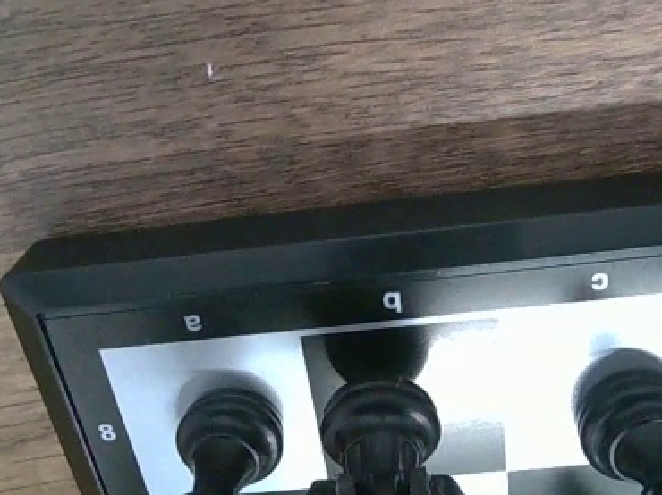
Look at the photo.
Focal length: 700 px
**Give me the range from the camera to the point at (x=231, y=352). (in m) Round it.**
The range from the camera to the point at (x=231, y=352) is 0.11 meters.

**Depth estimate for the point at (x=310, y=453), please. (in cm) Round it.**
The point at (x=310, y=453) lies at roughly 12 centimeters from the camera.

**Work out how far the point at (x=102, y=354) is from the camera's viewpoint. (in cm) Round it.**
The point at (x=102, y=354) appears at a camera distance of 12 centimeters.

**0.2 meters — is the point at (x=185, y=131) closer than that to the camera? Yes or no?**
yes

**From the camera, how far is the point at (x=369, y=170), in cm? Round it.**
In camera coordinates, the point at (x=369, y=170) has a depth of 12 centimeters.

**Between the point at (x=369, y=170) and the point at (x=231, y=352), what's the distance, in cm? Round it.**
distance from the point at (x=369, y=170) to the point at (x=231, y=352) is roughly 4 centimeters

